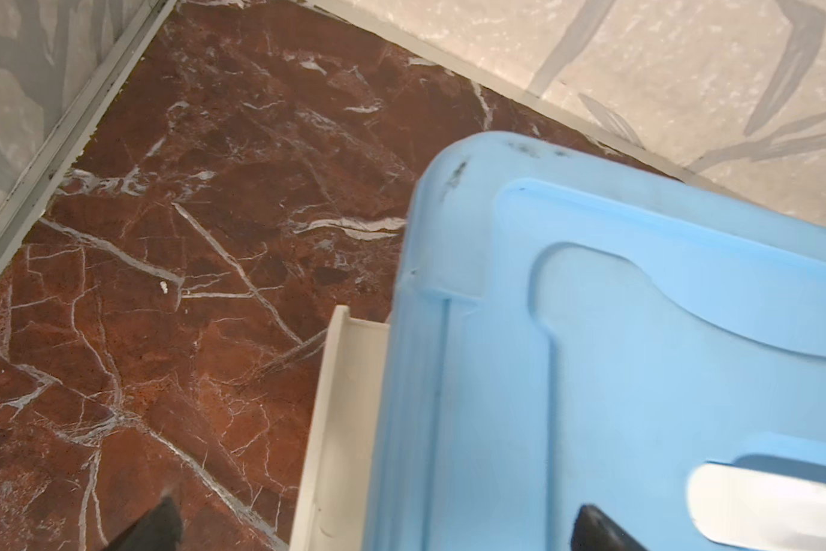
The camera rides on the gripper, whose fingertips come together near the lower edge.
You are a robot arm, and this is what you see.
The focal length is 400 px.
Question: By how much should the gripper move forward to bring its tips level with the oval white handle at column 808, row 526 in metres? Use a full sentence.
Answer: Along where the gripper points, the separation between its tips and the oval white handle at column 808, row 526 is 0.033 metres.

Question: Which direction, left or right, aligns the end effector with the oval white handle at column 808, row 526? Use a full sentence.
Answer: The side of the gripper that the oval white handle at column 808, row 526 is on is the right.

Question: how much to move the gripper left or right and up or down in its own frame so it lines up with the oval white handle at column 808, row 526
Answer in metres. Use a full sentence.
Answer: In the gripper's own frame, pointing the fingers straight at the oval white handle at column 808, row 526 calls for a shift of 0.160 metres to the right and 0.047 metres down.

